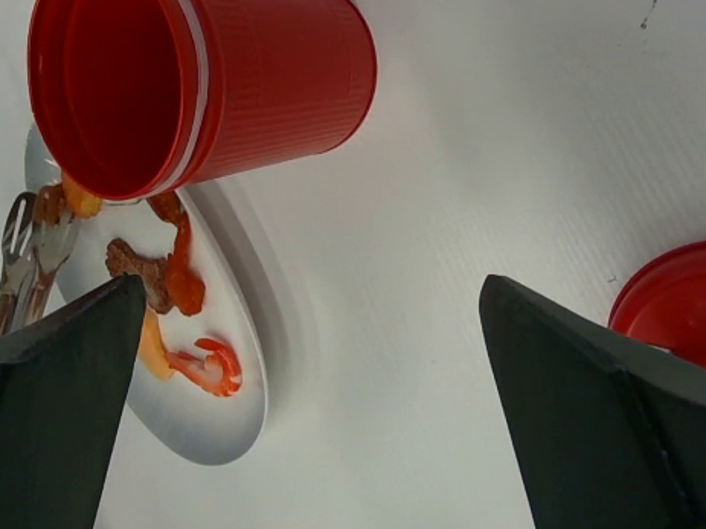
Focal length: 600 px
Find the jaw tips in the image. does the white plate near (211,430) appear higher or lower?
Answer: lower
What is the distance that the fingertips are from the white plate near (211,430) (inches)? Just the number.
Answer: 14.1
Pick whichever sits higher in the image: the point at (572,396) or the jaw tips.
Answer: the jaw tips
